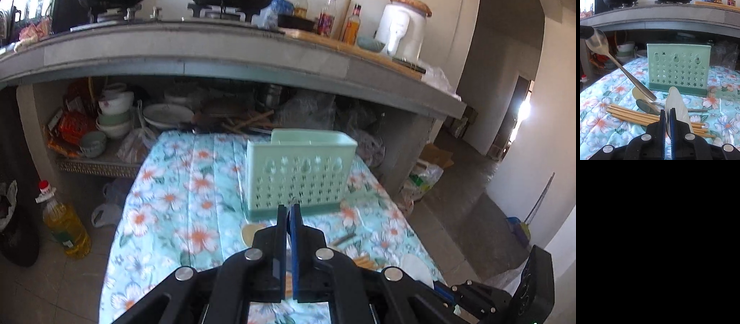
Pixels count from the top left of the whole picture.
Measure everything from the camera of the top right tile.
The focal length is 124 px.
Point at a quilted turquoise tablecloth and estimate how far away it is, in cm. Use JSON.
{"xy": [587, 117], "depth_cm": 25.0}
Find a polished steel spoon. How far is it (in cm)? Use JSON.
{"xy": [598, 44], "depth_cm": 16.7}
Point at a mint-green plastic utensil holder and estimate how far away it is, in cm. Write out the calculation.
Position in the image: (678, 68)
Edges: (647, 66), (708, 71)
Span in pixels = sqrt((708 - 647)^2 + (71 - 66)^2) = 61 px
Physical span ≈ 17.5 cm
Distance = focal length * physical span / span in pixels = 124 * 17.5 / 61 = 35.6 cm
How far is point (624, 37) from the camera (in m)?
1.18
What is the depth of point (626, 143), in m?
0.21
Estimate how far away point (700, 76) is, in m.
0.33
